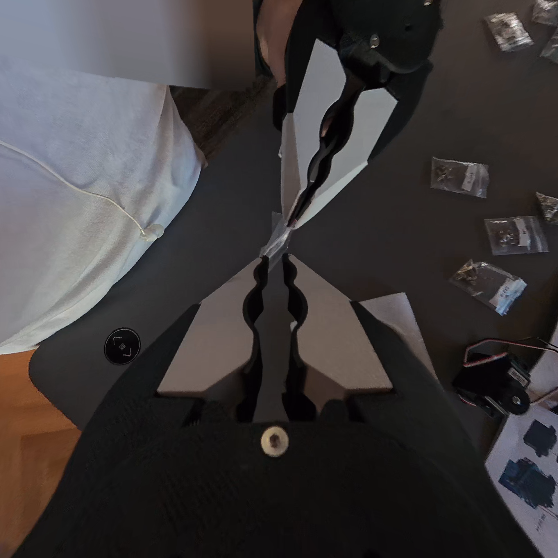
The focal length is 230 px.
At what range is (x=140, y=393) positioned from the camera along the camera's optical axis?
6.4 cm

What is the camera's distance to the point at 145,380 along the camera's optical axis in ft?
0.219

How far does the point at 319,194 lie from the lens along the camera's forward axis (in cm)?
14.9

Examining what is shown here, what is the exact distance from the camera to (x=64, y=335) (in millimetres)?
229

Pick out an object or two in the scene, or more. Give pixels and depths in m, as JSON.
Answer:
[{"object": "crumpled bag", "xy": [277, 241], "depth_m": 0.164}]

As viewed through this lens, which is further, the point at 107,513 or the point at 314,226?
the point at 314,226

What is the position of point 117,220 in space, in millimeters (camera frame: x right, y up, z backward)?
(-128, 46, -185)

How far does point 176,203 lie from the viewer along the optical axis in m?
0.235

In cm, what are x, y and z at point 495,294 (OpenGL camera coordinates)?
(21.5, -1.5, -23.2)

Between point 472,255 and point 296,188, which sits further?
point 472,255

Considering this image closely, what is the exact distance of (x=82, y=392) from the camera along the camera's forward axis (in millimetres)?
220

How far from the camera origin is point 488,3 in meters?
0.310

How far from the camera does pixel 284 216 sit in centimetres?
15.6

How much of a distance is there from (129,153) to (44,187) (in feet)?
0.204

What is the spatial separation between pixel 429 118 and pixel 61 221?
377mm

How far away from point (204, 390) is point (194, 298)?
0.186 m

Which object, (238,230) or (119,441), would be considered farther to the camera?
(238,230)

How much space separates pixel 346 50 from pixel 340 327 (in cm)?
16.3
